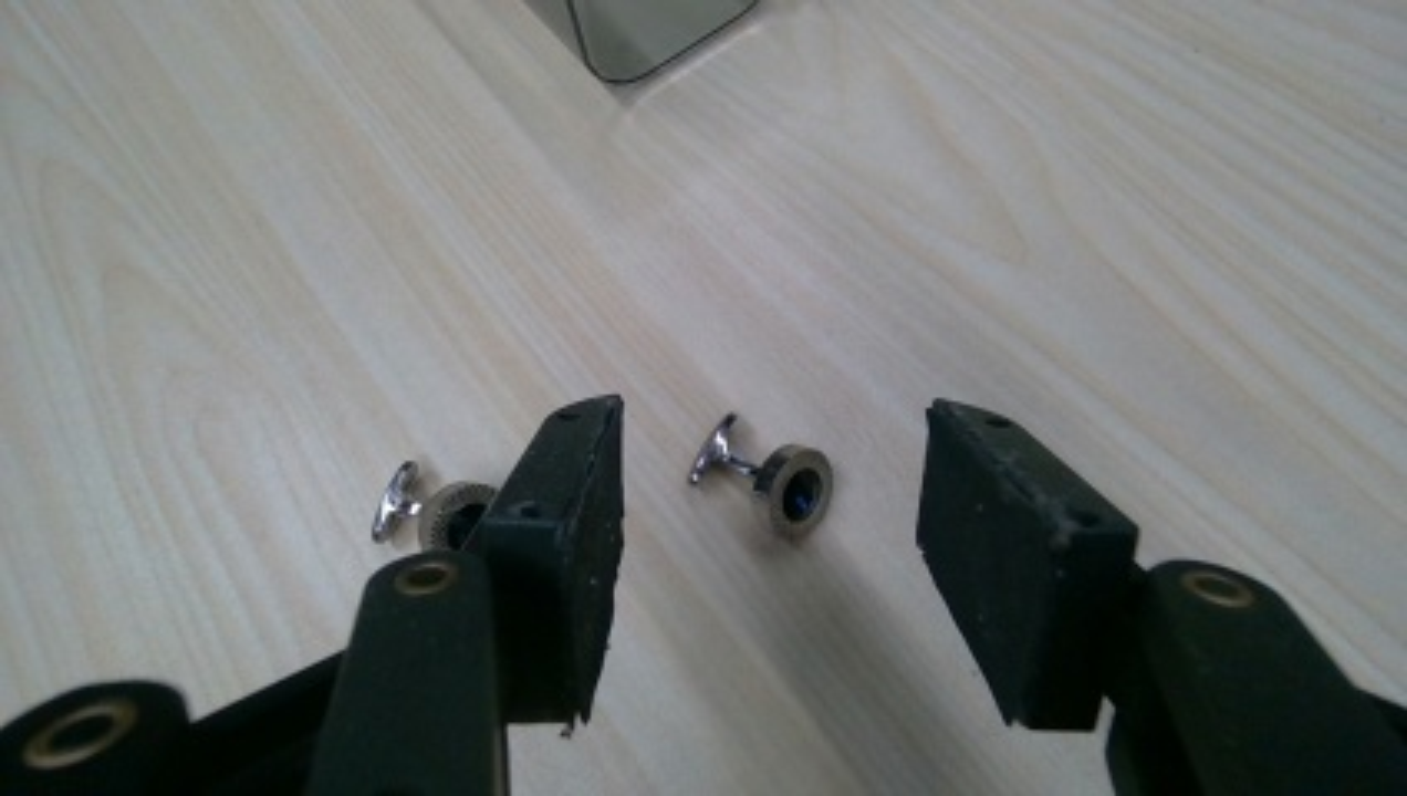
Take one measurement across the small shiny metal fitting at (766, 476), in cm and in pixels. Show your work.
Real size ≈ 2.8 cm
Edges: (705, 446), (827, 507)
Size in pixels = √((827 - 705)² + (507 - 446)²) = 136 px
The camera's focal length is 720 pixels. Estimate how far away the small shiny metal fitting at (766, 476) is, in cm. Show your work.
Distance from the camera = focal length × real size / size in pixels = 720 × 2.8 / 136 = 14.8 cm
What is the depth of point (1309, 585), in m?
0.14
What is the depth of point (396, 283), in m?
0.17
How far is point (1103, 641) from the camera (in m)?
0.07
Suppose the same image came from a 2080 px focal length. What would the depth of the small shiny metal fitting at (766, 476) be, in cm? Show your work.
Distance from the camera = focal length × real size / size in pixels = 2080 × 2.8 / 136 = 42.8 cm
